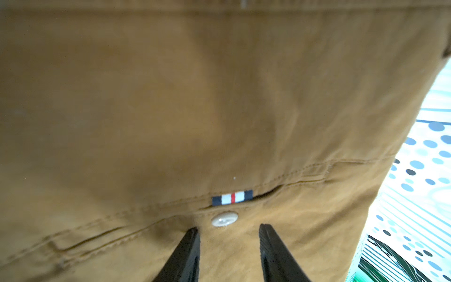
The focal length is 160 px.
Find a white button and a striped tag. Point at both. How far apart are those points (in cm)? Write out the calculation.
White button: pixel (226, 218), depth ~ 10.0 cm
Striped tag: pixel (242, 196), depth ~ 10.0 cm
Offset in the image plane ~ 1.7 cm
Depth offset = 10.0 - 10.0 = 0.0 cm
Total distance = sqrt(offset in the image plane**2 + depth offset**2) = sqrt(1.7**2 + 0.0**2) = 1.7 cm
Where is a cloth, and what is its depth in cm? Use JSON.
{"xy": [168, 105], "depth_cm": 6.3}
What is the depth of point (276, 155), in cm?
9.8
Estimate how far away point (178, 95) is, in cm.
6.3
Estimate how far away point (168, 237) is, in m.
0.088
